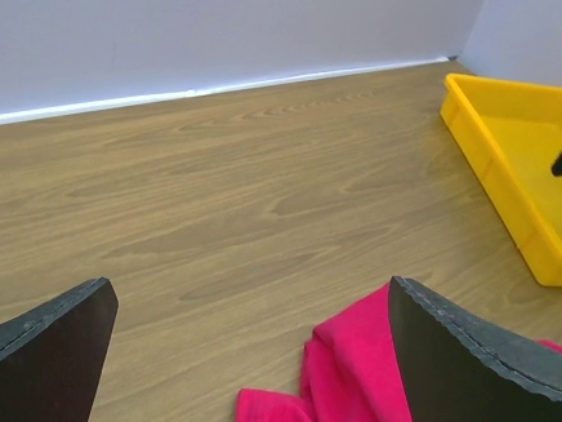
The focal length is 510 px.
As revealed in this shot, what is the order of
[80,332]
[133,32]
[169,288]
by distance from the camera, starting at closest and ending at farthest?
[80,332], [169,288], [133,32]

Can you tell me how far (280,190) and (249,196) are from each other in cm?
4.0

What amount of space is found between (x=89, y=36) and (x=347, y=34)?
1.309 ft

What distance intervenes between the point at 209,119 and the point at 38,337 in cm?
58.9

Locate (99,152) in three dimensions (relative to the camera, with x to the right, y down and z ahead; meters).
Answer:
(-0.209, -0.067, 0.579)

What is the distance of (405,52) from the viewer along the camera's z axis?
90.9cm

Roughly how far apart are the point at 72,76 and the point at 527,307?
58.9 cm

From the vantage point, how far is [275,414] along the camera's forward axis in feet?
1.216

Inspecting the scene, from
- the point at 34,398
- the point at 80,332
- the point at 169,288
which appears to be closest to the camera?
the point at 34,398

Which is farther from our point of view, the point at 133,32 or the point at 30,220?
the point at 133,32

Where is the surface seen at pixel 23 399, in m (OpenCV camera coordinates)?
(-0.050, 0.036, 0.094)

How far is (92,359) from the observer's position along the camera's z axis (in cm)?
13.1

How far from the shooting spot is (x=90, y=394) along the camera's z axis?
0.129m

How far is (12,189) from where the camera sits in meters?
0.513

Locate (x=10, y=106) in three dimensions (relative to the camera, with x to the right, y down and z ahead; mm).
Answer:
(-321, -124, 593)

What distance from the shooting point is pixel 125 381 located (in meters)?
0.394

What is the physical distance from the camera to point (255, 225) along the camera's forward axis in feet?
1.797

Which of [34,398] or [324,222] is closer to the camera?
[34,398]

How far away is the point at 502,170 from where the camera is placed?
0.632 meters

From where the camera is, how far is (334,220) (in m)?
0.579

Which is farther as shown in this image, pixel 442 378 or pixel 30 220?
pixel 30 220

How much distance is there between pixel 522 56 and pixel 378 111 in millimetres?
321

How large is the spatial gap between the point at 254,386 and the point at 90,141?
35.2cm
